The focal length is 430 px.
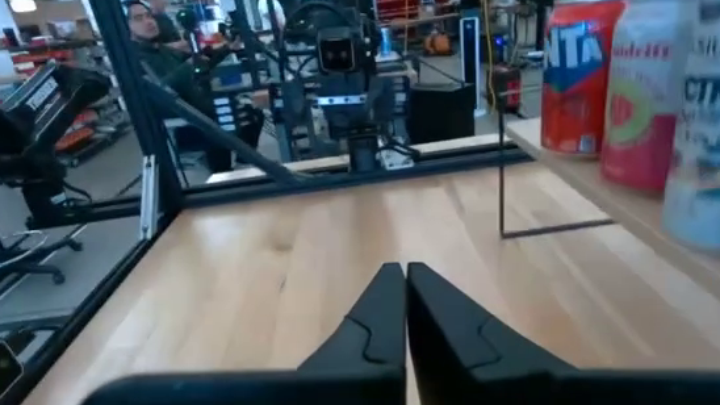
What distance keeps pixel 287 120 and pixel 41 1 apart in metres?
5.003

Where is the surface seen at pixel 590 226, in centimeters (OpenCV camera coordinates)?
(29.2, 3.1, 53.7)

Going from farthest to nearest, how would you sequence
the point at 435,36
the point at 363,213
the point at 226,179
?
1. the point at 435,36
2. the point at 226,179
3. the point at 363,213

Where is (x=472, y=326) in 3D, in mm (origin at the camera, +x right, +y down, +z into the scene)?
(19, 21, 72)

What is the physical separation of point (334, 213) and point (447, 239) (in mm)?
199

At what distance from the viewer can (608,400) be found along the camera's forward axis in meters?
0.035

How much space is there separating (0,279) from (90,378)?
2.654 meters

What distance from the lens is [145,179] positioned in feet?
2.387

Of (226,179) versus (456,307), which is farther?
(226,179)

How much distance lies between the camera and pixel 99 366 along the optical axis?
16.50 inches

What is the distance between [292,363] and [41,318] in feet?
7.371

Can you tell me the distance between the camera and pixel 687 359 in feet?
1.091

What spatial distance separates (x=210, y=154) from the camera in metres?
2.392

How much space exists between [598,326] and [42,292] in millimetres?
2732

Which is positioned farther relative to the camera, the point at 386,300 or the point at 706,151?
the point at 706,151

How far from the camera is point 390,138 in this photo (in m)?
0.781

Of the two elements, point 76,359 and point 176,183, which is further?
point 176,183

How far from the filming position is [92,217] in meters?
0.794

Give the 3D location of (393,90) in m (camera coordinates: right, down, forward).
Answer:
(0.044, -0.146, 0.560)

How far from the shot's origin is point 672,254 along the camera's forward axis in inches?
9.13

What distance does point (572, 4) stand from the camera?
0.322m

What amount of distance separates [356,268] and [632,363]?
0.962 feet

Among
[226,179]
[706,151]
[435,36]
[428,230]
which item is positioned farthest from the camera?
[435,36]
